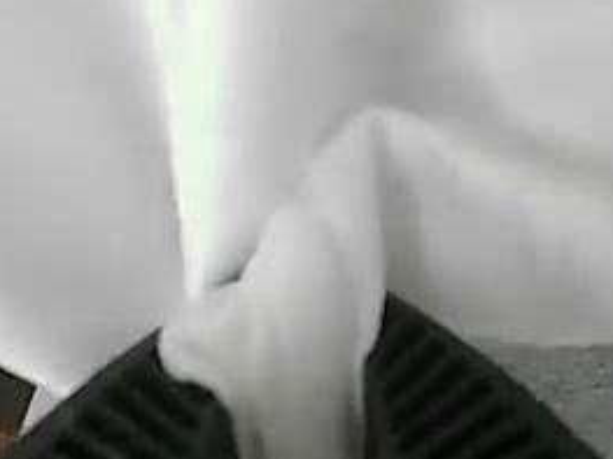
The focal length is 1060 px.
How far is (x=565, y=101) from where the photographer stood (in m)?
0.129

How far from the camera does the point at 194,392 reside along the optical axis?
0.112 meters

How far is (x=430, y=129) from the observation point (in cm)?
13.4

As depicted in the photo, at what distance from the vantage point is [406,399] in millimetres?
110

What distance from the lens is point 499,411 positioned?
106 millimetres

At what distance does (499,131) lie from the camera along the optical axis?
0.440 feet

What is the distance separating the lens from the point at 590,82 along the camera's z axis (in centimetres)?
12.7

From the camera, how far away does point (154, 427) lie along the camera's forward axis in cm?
10.5

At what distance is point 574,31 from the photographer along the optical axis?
121 mm
